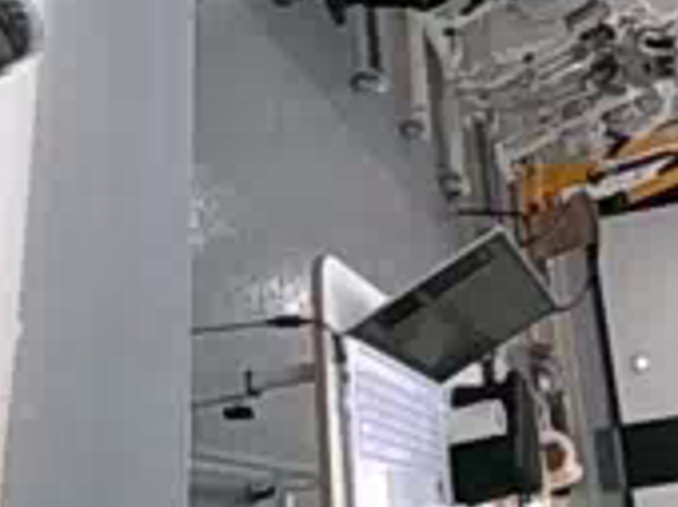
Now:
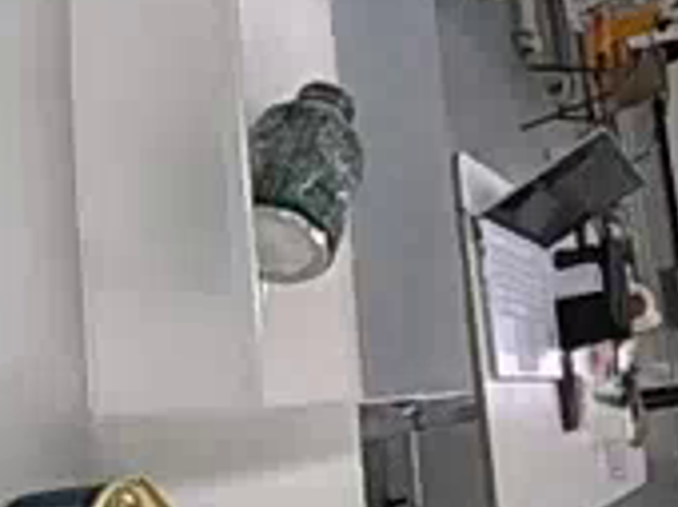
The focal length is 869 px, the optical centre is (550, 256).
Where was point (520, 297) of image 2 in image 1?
[397, 438]
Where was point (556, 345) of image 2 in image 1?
[448, 500]
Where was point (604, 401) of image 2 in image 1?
out of view
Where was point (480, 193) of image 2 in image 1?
[350, 306]
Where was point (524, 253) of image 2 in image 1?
[407, 385]
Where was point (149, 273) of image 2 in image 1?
out of view
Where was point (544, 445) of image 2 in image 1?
out of view
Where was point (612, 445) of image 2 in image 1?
out of view
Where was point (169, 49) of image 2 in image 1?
out of view
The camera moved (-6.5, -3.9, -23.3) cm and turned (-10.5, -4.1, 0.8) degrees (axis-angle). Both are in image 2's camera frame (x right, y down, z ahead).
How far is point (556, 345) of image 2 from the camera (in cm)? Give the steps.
Match in image 1: (448, 500)
Lens distortion: small
Without the rotation = (448, 500) rotated by (10.5, 4.1, -0.8) degrees = (515, 335)
Disparity in x = 515 - 556 = -41 px
Pixels from centre = 515 - 550 = -35 px
Depth = (focal length * move right - pixels from centre * move ahead) / disparity = (869 * (-6.5) - (-35) * (-23.3)) / (-41) = (-5648.5 - 815.5) / (-41) = -6464 / (-41) = 157.7 cm
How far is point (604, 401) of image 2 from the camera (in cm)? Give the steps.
Match in image 1: out of view, so can't triangulate
Depth by eye: about 189.9 cm
